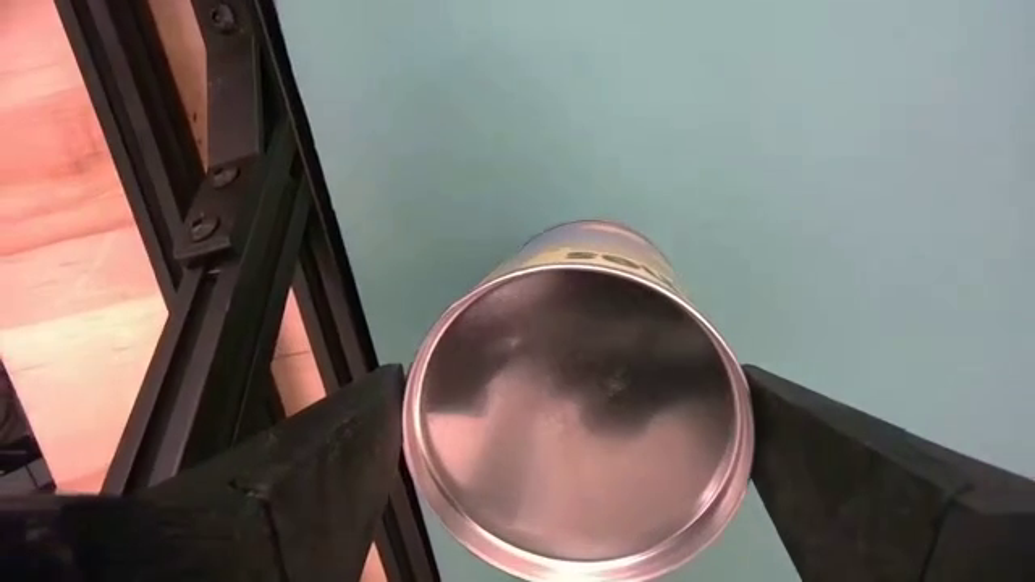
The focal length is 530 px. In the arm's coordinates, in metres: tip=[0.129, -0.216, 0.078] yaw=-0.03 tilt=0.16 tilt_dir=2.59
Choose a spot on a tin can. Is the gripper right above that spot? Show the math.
Tin can: pixel (574, 424)
Where the gripper would land: (570, 387)
Error right in the picture ≈ 0.001 m
Error up in the picture ≈ -0.007 m
Picture right, in the arm's axes = (cos(yaw), sin(yaw)) = (cos(-0.03), sin(-0.03)) = (1.000, -0.030)
Picture up, in the arm's axes = (-sin(yaw), cos(yaw)) = (0.030, 1.000)
Move = error right · picture right + error up · picture up = 0.001 · (1.000, -0.030) + (-0.007) · (0.030, 1.000) = (0.001, -0.007) m
New position = tip + move = (0.129, -0.216) + (0.001, -0.007) = (0.130, -0.223) m
Distance to move = √(0.001² + (-0.007)²) = 0.007 m
Lined up (within 0.02 m)? 0.007 < 0.02, so yes
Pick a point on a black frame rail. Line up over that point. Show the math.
Black frame rail: pixel (245, 243)
Where the gripper would land: (570, 387)
Error right in the picture ≈ -0.090 m
Error up in the picture ≈ 0.024 m
Picture right, in the arm's axes = (cos(yaw), sin(yaw)) = (cos(-0.03), sin(-0.03)) = (1.000, -0.030)
Picture up, in the arm's axes = (-sin(yaw), cos(yaw)) = (0.030, 1.000)
Move = error right · picture right + error up · picture up = -0.090 · (1.000, -0.030) + 0.024 · (0.030, 1.000) = (-0.089, 0.027) m
New position = tip + move = (0.129, -0.216) + (-0.089, 0.027) = (0.040, -0.189) m
Distance to move = √((-0.089)² + 0.027²) = 0.093 m
Lined up before the move (within 0.02 m)? 0.093 ≥ 0.02, so no
